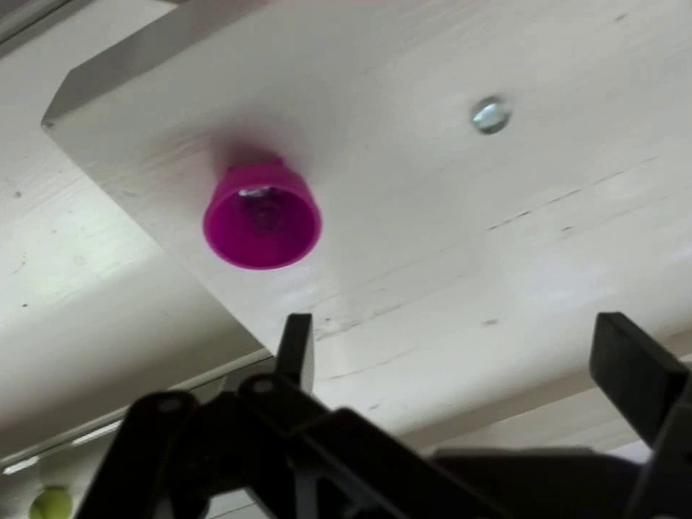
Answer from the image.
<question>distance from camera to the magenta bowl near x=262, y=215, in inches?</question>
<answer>~10.9 in</answer>
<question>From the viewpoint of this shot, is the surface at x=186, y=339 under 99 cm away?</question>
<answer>yep</answer>
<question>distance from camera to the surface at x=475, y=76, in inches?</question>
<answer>~10.1 in</answer>
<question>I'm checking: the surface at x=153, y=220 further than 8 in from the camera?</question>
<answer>yep</answer>
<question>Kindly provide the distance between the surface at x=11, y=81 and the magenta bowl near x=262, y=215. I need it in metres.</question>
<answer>~0.304 m</answer>
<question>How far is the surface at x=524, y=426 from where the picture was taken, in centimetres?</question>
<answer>~50.3 cm</answer>
